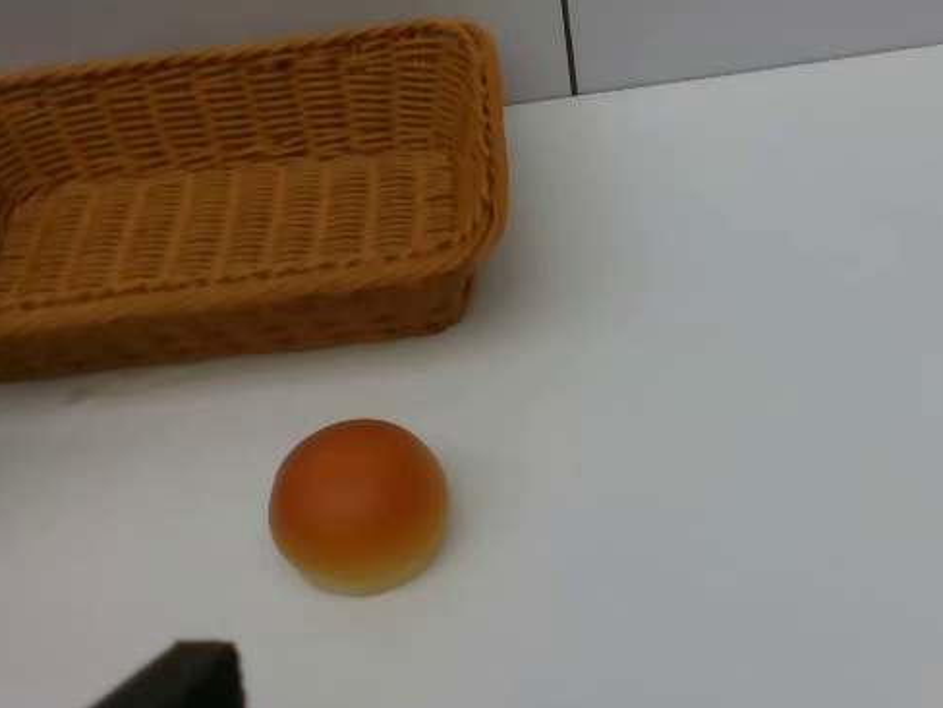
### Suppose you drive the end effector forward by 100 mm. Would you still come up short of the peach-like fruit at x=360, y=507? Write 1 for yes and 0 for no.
1

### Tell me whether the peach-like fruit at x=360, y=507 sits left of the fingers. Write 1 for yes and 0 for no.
1

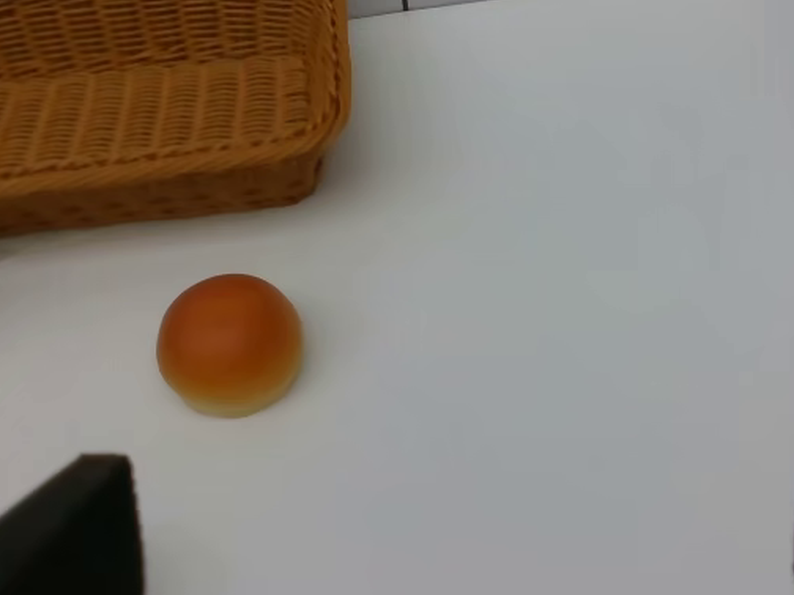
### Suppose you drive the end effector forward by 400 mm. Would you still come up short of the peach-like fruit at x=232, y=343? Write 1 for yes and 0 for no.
0

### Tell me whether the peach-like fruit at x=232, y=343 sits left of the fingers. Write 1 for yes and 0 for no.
1

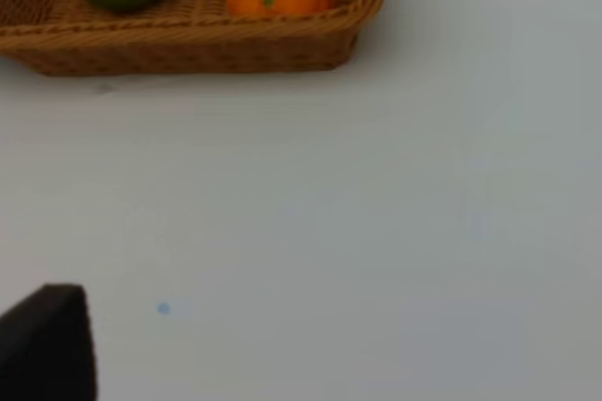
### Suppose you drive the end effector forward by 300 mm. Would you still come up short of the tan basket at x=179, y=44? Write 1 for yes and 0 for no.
1

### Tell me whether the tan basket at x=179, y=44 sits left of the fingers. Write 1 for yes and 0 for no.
1

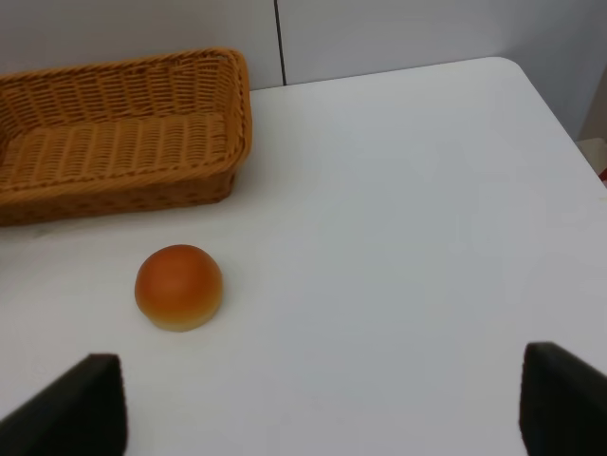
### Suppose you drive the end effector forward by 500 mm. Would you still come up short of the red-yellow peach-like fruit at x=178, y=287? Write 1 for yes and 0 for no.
0

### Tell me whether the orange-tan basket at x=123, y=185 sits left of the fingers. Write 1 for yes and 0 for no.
1

